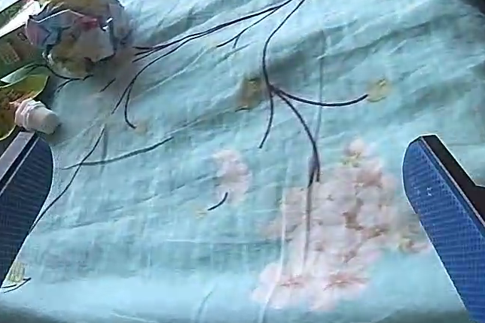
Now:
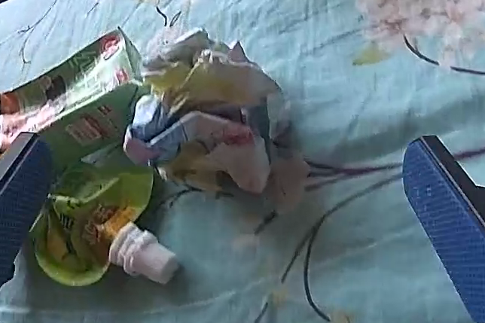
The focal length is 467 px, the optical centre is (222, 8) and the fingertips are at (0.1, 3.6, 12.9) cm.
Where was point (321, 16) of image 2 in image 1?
out of view
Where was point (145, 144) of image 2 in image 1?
[37, 29]
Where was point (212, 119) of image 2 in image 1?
[75, 13]
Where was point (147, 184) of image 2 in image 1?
[44, 79]
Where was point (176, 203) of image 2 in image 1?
[61, 90]
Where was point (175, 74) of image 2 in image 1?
out of view
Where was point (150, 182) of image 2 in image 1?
[46, 78]
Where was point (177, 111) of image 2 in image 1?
[56, 9]
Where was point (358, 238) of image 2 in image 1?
[155, 80]
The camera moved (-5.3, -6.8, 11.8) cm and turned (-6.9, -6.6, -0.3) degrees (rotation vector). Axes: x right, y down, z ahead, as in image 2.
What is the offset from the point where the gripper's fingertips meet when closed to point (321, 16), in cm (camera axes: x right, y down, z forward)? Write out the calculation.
Match in image 1: out of view, so can't triangulate
Depth by eye ≈ 20.6 cm
Right of the camera = (x − centre x) × depth ÷ focal length = (321 − 222) × 20.6 ÷ 467 = 4.4 cm
Down from the camera = (y − centre y) × depth ÷ focal length = (16 − 8) × 20.6 ÷ 467 = 0.4 cm
Offset = (right, down, depth) − fingertips = (4.4, 0.4, 20.6) − (0.1, 3.6, 12.9) = (4.3, -3.2, 7.7) cm
Would the fingertips close on that exact spot? no
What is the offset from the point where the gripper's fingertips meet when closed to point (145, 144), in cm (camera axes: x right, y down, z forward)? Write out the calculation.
Match in image 1: (37, 29)
Lens distortion: significant, but it mostly cancels in the depth
Without the rotation = (37, 29) rotated by (6.9, 6.6, 0.3) degrees = (97, -28)
Disparity in y = -28 − 144 = -172 px
Pixels from centre = -28 − 8 = -36 px
Depth = (focal length × move down − pixels from centre × move ahead) ÷ disparity = (467 × (-6.8) − (-36) × 11.8) ÷ (-172) = (-3175.6 − (-424.8)) ÷ (-172) = -2750.8 ÷ (-172) = 16.0 cm
Right of the camera ≈ -2.7 cm
Down from the camera ≈ 4.9 cm
Offset = (right, down, depth) − fingertips = (-2.7, 4.9, 16.0) − (0.1, 3.6, 12.9) = (-2.8, 1.3, 3.1) cm
Would the fingertips close on that exact spot? no
